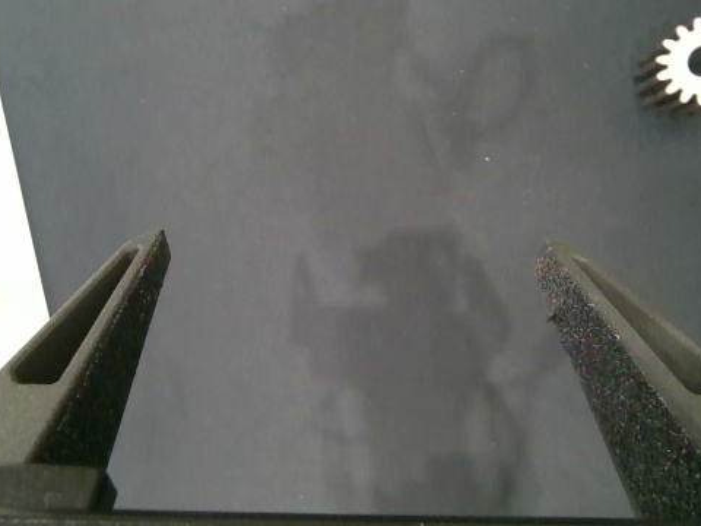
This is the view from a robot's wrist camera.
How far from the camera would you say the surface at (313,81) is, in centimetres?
The camera is 29.7 cm from the surface at (313,81).

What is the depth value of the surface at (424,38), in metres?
I'd estimate 0.288 m.

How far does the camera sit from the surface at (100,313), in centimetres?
Approximately 8.9 cm.

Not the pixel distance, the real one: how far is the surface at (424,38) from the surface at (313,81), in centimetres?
About 7.1 cm, straight-line.

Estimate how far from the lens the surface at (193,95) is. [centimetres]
Somewhere near 30.5 cm.

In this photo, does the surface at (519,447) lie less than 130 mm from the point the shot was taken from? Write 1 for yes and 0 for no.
0

